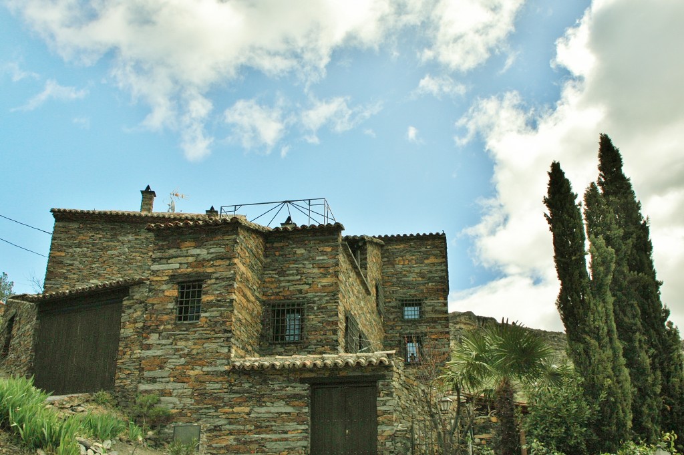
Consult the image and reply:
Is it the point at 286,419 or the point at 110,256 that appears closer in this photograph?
the point at 286,419

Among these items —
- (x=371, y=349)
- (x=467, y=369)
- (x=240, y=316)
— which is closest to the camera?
(x=467, y=369)

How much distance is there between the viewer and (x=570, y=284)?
49.7 ft

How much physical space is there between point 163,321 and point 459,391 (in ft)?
26.3

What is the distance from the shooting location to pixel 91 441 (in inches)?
469

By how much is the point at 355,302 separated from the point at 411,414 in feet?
19.2

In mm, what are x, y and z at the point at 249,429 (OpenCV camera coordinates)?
(-2231, 4865, 14461)

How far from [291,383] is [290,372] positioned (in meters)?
0.27

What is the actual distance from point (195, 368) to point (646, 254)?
13.1 metres

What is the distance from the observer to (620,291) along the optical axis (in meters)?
16.5

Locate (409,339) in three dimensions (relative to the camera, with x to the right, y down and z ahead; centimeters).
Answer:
(281, 470, 2509)

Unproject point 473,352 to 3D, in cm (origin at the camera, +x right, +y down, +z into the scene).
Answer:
(296, 282, 1353)

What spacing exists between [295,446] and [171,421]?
10.8ft

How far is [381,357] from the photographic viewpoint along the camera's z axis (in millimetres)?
14070

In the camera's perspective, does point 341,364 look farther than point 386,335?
No

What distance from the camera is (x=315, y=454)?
555 inches

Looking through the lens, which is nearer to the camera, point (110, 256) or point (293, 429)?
point (293, 429)

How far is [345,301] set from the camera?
18547mm

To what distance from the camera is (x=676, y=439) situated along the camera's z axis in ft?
49.9

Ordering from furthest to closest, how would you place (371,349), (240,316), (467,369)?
(371,349)
(240,316)
(467,369)

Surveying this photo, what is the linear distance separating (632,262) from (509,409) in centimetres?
739

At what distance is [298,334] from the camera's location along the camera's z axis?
17.5 metres

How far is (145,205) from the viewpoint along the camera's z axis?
85.5ft
